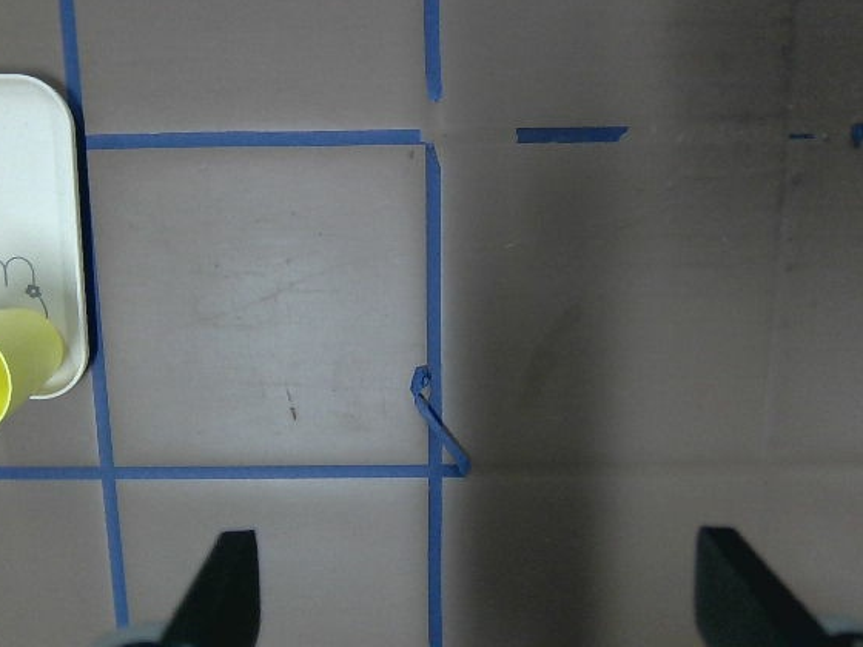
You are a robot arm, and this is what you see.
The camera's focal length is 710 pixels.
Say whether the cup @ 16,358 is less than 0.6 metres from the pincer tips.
yes
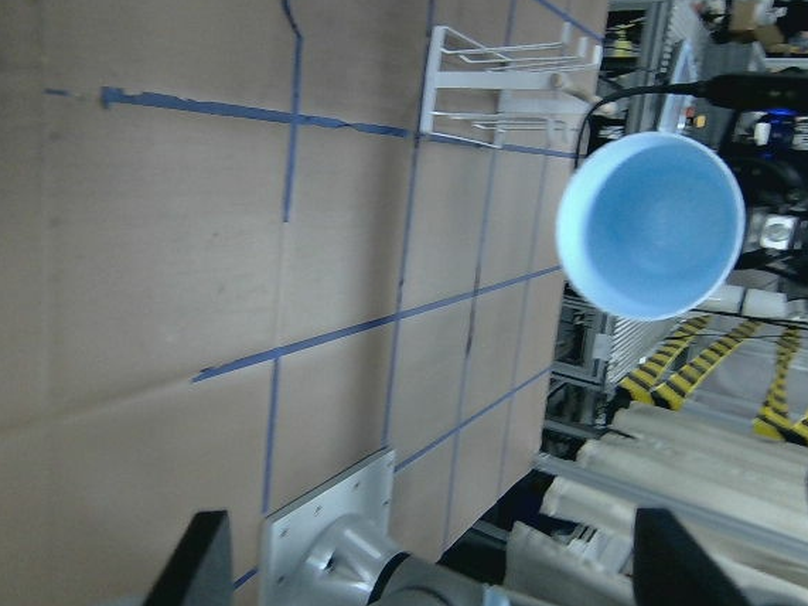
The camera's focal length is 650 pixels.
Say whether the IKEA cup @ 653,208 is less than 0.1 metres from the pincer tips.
no
